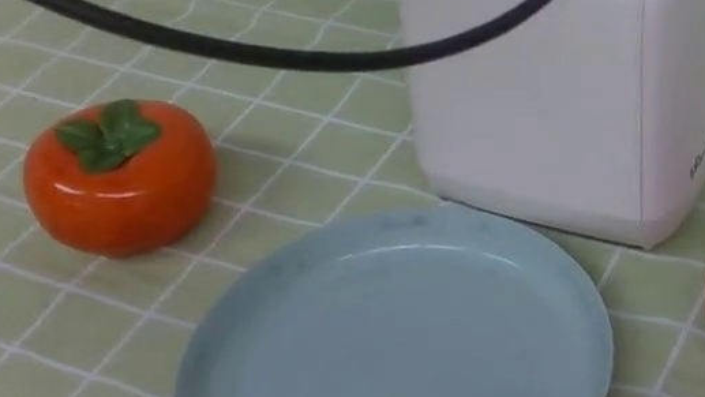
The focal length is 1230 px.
Between pixel 188,198 and pixel 82,68, the nearer to the camera turns out to be pixel 188,198.
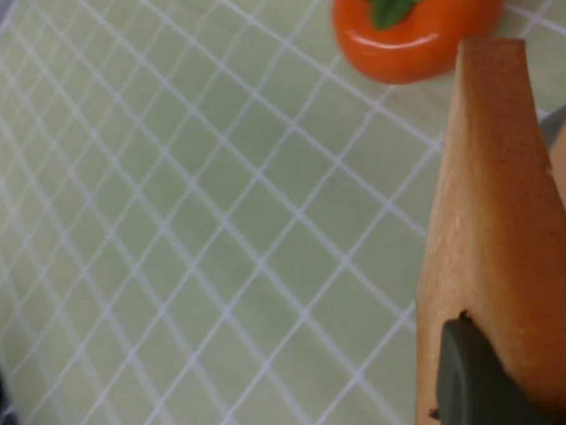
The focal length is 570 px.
Between pixel 537,235 and pixel 351,356, the nearer to the camera turns out to be pixel 537,235.
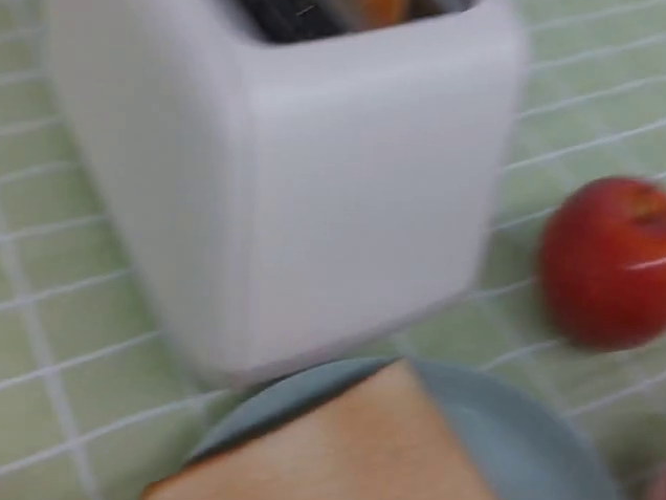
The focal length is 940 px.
Between pixel 62,183 and pixel 320,415, the nearer to the camera turns out to be pixel 320,415.
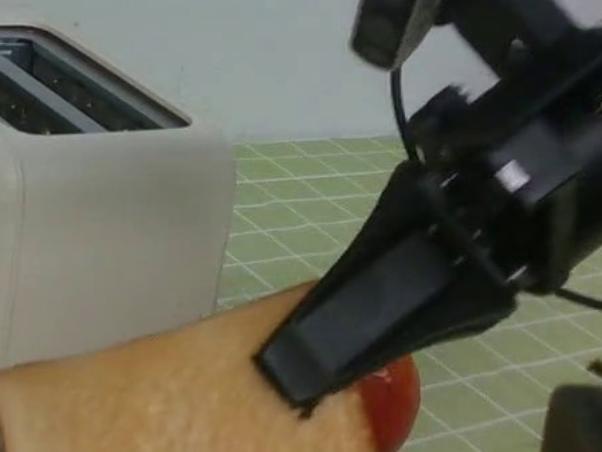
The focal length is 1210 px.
Between pixel 276,132 and pixel 378,259, the nearer to the camera turns out to be pixel 378,259.
